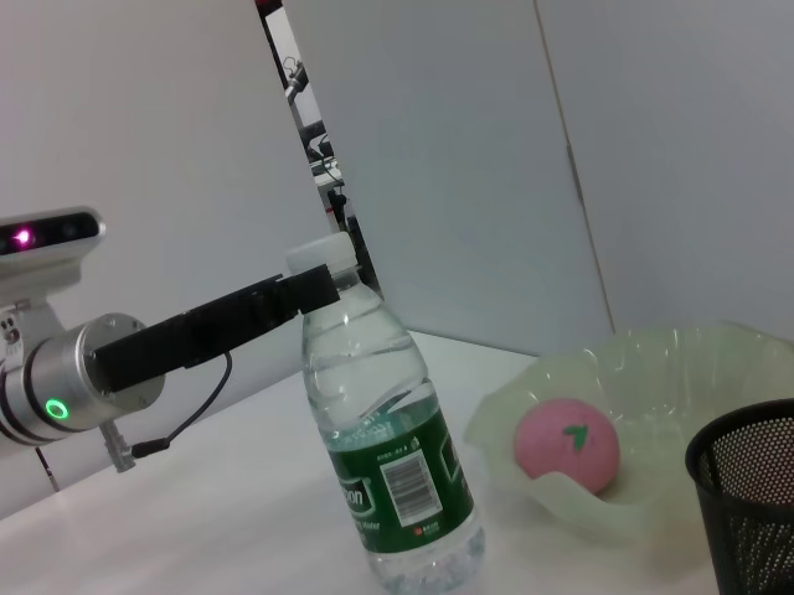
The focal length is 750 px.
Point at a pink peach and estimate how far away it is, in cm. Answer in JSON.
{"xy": [567, 445], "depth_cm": 47.2}
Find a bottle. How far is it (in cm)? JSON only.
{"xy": [391, 465], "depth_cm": 39.1}
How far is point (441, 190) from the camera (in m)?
0.759
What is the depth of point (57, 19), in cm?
74.6
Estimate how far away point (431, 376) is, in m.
0.780
